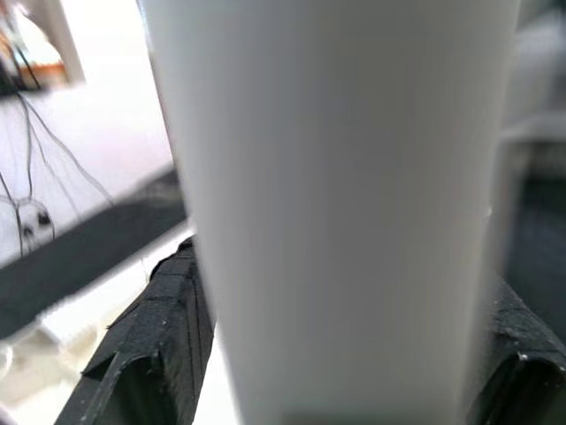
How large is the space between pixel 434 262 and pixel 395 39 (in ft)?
0.111

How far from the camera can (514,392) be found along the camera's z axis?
62mm

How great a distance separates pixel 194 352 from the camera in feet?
0.236

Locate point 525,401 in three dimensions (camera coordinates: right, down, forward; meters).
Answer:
(0.042, 0.033, 0.061)

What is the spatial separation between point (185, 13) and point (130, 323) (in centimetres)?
5.2

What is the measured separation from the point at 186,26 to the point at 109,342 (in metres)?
0.054

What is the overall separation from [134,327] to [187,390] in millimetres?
17

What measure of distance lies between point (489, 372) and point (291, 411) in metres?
0.037

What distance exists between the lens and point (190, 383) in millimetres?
70

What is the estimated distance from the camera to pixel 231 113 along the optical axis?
1.98 inches

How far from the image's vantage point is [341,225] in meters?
0.053

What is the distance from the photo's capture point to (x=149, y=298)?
68 millimetres

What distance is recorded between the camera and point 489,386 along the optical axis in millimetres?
64

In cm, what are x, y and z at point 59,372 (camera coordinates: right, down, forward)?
(-21.4, 15.2, 33.6)

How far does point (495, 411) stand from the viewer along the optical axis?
64mm

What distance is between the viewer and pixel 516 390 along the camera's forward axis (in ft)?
0.202

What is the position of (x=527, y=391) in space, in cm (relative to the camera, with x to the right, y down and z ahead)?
(4.2, 3.1, 6.1)

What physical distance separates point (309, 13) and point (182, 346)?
6.0 centimetres
